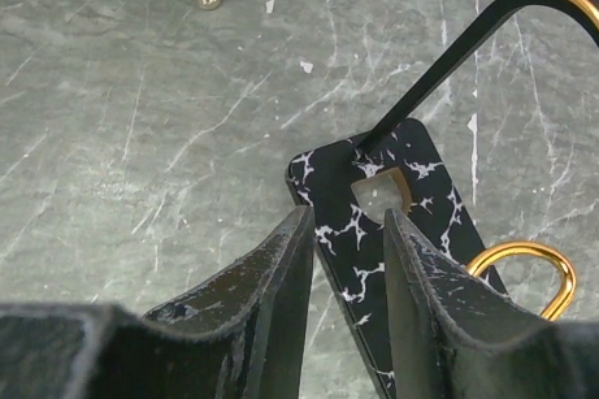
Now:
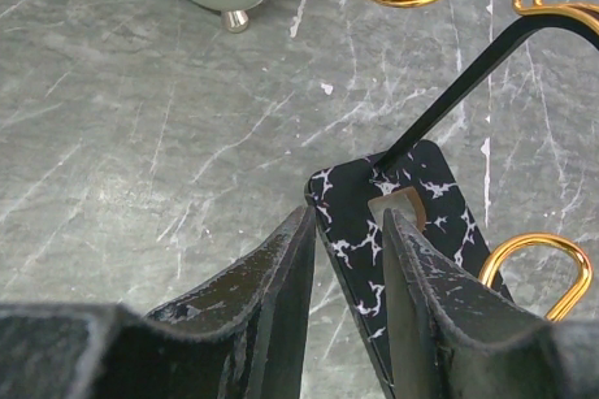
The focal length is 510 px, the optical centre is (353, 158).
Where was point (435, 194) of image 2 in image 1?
[421, 174]
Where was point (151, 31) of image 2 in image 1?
[117, 11]
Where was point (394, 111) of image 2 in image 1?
[377, 88]
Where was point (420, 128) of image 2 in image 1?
[405, 106]
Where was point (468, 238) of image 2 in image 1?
[455, 219]
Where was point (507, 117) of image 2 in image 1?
[494, 91]
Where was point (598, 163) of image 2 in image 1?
[588, 136]
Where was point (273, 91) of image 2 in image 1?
[250, 71]
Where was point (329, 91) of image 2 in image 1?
[309, 69]
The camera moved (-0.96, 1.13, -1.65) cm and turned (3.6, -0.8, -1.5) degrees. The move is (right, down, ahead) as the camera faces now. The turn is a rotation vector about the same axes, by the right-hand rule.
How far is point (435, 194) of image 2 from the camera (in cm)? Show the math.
Same point in image 1: (421, 174)
Lens distortion: small
Without the rotation = (421, 174) rotated by (-3.6, 0.8, 1.5) degrees = (428, 208)
Shift in y = 208 - 194 = 14 px
Pixels from centre = 208 - 158 = 50 px
Depth = (focal length · move down - pixels from centre · move ahead) / shift = (510 · 1.13 - 50 · (-1.65)) / 14 = (576.3 - (-82.5)) / 14 = 658.8 / 14 = 47.1 cm
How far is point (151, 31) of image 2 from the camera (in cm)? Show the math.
Same point in image 1: (117, 11)
Lens distortion: small
Without the rotation = (117, 11) rotated by (-3.6, 0.8, 1.5) degrees = (133, 40)
Shift in x = 133 - 151 = -18 px
Pixels from centre = 133 - 353 = -220 px
Depth = (focal length · move right - pixels from centre · move ahead) / shift = (510 · (-0.96) - (-220) · (-1.65)) / (-18) = (-489.6 - 363) / (-18) = -852.6 / (-18) = 47.4 cm
